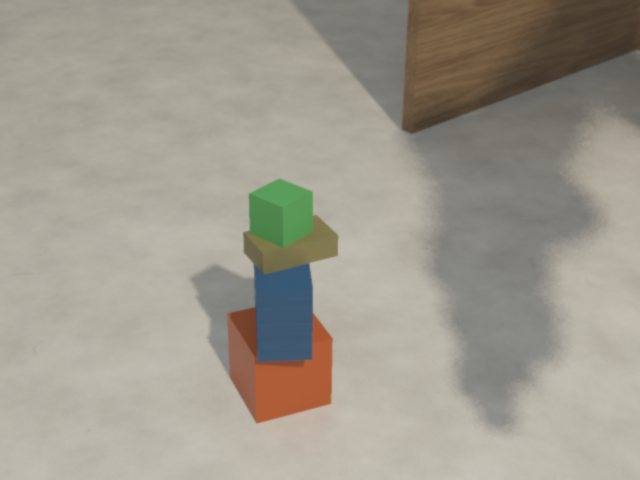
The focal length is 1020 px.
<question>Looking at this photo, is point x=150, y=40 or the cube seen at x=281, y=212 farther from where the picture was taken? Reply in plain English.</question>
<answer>Point x=150, y=40.</answer>
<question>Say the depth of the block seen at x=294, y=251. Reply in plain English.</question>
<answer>I'd estimate 57.8 centimeters.</answer>
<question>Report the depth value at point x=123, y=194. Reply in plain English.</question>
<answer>Maybe 87.5 centimeters.</answer>
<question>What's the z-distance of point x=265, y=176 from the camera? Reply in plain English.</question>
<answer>It's roughly 90.9 centimeters from the lens.</answer>
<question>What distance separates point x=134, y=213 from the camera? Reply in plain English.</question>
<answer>84.5 centimeters.</answer>
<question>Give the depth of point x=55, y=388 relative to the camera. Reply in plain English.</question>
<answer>Around 64.1 centimeters.</answer>
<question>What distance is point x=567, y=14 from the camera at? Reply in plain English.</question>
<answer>Its depth is about 108.7 centimeters.</answer>
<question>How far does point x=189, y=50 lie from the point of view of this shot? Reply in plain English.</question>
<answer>I'd estimate 120.1 centimeters.</answer>
